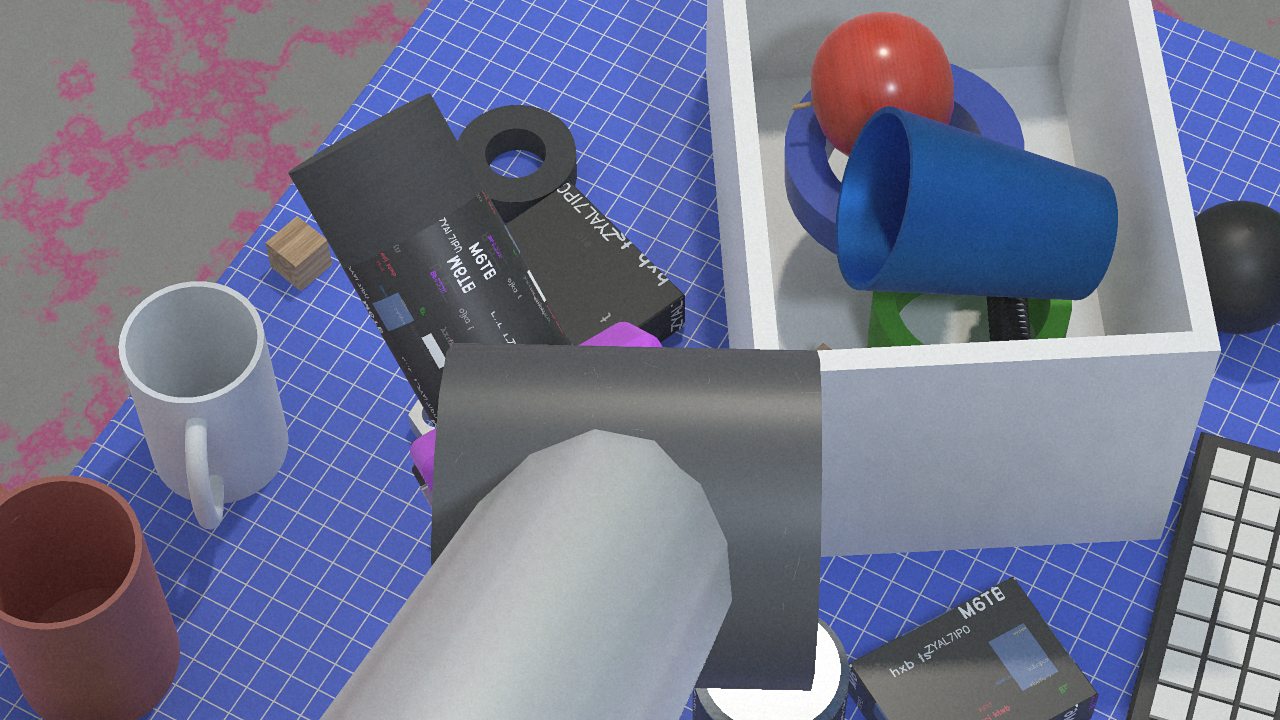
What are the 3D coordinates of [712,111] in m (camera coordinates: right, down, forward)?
(0.038, -0.130, 1.412)

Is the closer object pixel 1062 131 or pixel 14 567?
pixel 14 567

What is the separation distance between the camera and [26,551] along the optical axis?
1.237m

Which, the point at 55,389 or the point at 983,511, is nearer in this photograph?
the point at 983,511

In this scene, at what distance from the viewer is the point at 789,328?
1366mm

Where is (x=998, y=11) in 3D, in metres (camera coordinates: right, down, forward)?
(0.188, -0.183, 1.413)

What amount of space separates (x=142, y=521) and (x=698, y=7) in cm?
42.2

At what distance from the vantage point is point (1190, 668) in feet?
4.093

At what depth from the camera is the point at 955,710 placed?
1226 millimetres

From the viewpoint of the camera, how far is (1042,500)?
49.76 inches

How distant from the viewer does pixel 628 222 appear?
1.406 m

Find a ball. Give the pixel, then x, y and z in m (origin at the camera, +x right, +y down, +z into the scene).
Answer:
[1241, 264], at (0.293, -0.047, 1.314)

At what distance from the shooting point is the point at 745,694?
1128 mm

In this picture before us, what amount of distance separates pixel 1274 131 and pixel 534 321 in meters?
0.593

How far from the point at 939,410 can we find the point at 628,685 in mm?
603

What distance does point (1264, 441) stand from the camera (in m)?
1.332

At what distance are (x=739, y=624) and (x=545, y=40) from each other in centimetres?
80.8

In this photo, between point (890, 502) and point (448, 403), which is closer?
point (448, 403)
